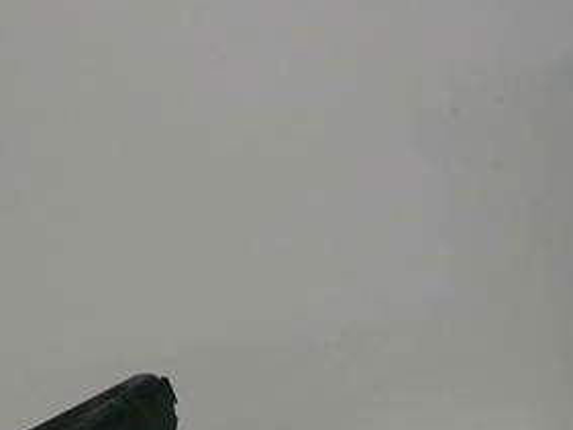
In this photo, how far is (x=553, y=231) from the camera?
21.10 inches

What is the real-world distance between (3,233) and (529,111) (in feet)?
1.22

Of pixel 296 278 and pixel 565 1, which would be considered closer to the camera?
pixel 296 278

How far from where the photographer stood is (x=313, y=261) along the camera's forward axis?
49.2cm

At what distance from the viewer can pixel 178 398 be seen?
431mm

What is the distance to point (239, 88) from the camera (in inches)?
22.13

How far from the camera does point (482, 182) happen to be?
55.1 centimetres

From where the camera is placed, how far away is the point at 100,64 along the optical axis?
554mm

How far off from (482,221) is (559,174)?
8.4cm

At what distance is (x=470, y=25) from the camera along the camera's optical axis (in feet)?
2.11

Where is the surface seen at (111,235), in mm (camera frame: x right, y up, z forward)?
(-98, -13, 482)

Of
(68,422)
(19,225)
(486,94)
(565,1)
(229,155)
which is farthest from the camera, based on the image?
(565,1)

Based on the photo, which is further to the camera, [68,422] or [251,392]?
[251,392]

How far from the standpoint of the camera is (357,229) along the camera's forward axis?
1.677ft

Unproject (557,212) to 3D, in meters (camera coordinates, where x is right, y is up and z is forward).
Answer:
(0.191, 0.003, 0.547)

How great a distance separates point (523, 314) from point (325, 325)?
0.427 feet

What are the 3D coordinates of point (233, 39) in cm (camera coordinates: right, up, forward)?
(-3.4, 12.1, 58.7)

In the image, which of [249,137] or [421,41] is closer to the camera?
[249,137]

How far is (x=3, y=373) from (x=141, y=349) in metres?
0.07

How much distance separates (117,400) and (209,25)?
48.7 cm

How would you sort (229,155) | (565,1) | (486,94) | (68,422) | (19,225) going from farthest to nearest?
(565,1)
(486,94)
(229,155)
(19,225)
(68,422)

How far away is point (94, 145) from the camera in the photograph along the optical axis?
0.52 metres

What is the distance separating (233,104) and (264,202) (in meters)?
0.08
